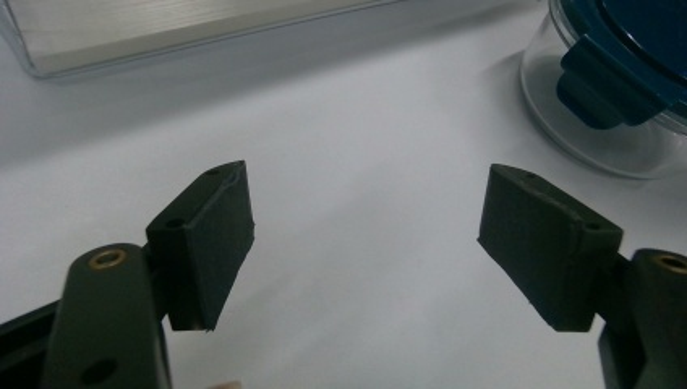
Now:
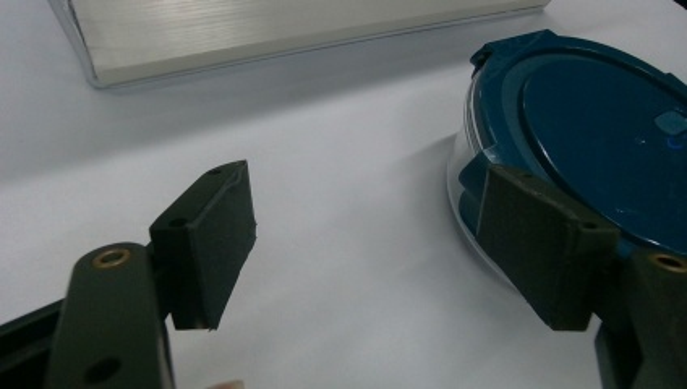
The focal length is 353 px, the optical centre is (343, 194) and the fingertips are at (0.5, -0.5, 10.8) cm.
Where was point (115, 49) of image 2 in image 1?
[53, 32]
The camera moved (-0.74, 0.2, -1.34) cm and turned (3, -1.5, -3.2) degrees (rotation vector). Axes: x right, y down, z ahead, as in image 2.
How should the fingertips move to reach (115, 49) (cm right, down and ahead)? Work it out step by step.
In image 1: (53, 32)
Lens distortion: small
With the camera's turn undone = (53, 32) rotated by (-3, 1.5, 3.2) degrees = (83, 42)
Shift in x = 83 - 115 = -32 px
Pixels from centre = 83 - 343 = -260 px
Depth = (focal length × move right - pixels from centre × move ahead) / shift = (353 × (-0.74) - (-260) × (-1.34)) / (-32) = (-261.22 - 348.4) / (-32) = -609.62 / (-32) = 19.1 cm
Right of the camera ≈ -12.5 cm
Down from the camera ≈ -7.9 cm
Offset = (right, down, depth) - fingertips = (-12.5, -7.9, 19.1) - (0.5, -0.5, 10.8) = (-13.0, -7.4, 8.3) cm
Would the fingertips close on that exact spot? no
